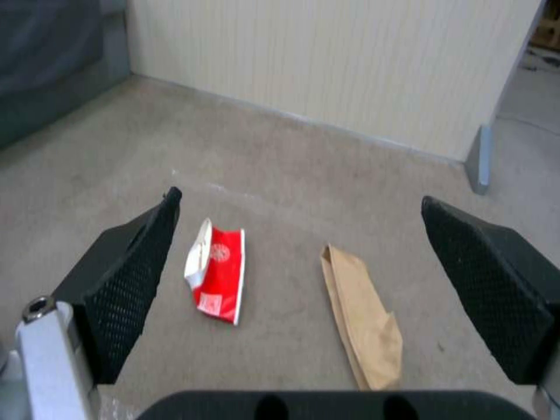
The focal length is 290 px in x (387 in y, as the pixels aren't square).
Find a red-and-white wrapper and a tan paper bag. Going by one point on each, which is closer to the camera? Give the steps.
Red-and-white wrapper: pixel (216, 272), depth ≈ 50.1 cm
Tan paper bag: pixel (361, 318), depth ≈ 44.7 cm
Comparison: 44.7 < 50.1
Closer: tan paper bag
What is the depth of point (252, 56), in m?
0.963
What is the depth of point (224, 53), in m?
0.979
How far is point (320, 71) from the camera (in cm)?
94.0
